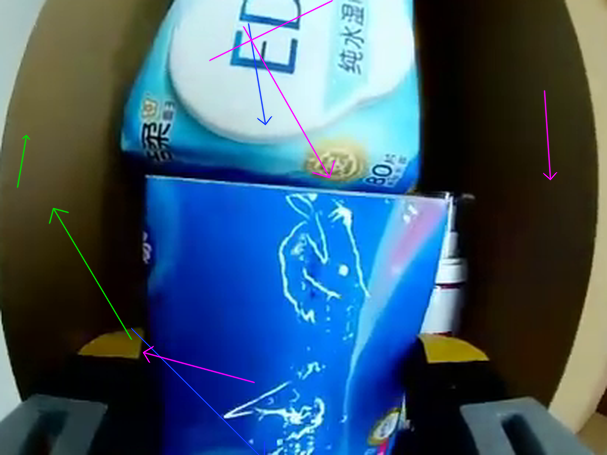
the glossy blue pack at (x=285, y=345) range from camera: 0.08 m
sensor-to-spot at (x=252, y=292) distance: 0.08 m
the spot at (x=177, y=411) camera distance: 0.08 m
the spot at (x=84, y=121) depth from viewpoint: 0.07 m
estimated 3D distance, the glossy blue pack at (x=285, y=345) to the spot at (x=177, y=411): 0.04 m
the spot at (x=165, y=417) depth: 0.08 m
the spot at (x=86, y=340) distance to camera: 0.08 m
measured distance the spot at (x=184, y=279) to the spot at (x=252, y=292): 0.02 m
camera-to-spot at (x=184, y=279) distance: 0.08 m
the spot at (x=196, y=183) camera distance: 0.08 m
